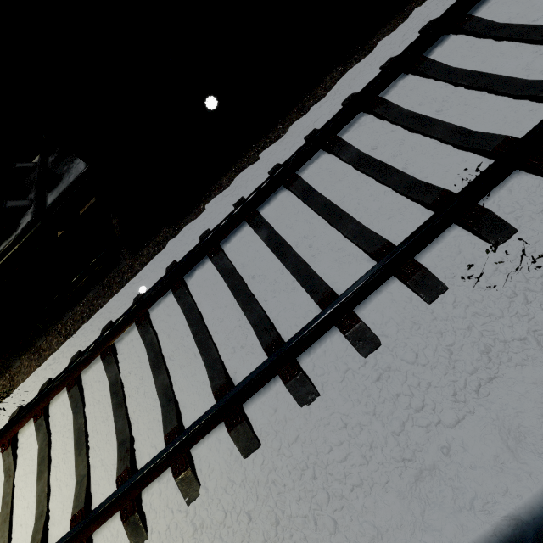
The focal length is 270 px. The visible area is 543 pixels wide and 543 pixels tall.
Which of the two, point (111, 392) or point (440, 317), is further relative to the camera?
point (111, 392)

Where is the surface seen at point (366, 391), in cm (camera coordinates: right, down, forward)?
(84, 107, 242)

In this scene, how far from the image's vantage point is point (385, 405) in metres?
2.35

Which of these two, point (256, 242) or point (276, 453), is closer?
point (276, 453)

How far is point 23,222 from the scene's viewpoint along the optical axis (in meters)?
4.36

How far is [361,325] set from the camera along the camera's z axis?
2.58 metres

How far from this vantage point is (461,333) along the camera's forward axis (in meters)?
2.29

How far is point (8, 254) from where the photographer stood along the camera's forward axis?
172 inches

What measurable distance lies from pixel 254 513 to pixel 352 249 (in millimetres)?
2734

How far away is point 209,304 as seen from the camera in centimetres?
375

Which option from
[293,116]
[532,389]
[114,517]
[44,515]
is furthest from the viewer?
[293,116]

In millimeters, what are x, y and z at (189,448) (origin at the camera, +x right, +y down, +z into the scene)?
(-859, 1855, 2848)

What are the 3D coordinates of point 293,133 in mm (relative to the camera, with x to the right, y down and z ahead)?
(384, -2357, 4641)

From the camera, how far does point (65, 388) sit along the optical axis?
4391mm

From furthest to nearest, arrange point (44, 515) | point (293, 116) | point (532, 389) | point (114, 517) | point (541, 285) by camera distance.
point (293, 116) > point (44, 515) > point (114, 517) > point (541, 285) > point (532, 389)

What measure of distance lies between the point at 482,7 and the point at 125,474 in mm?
7441

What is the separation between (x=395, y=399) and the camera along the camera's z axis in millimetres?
2320

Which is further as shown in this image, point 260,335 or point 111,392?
point 111,392

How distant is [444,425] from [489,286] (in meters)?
1.17

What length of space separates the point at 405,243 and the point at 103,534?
444cm

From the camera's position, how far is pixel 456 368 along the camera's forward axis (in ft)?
7.38

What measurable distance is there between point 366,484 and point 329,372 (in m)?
0.88

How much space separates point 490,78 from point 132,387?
590 cm
